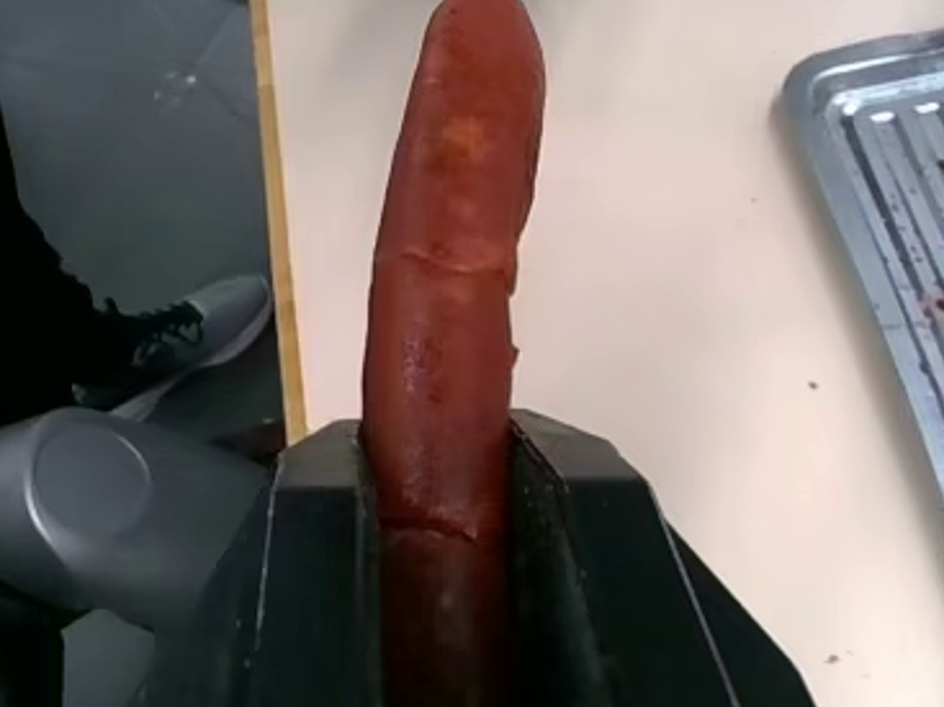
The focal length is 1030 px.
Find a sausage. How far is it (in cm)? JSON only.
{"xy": [438, 368], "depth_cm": 8.8}
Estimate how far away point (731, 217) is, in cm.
29.2
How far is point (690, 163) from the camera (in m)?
0.305
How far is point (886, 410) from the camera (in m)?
0.253
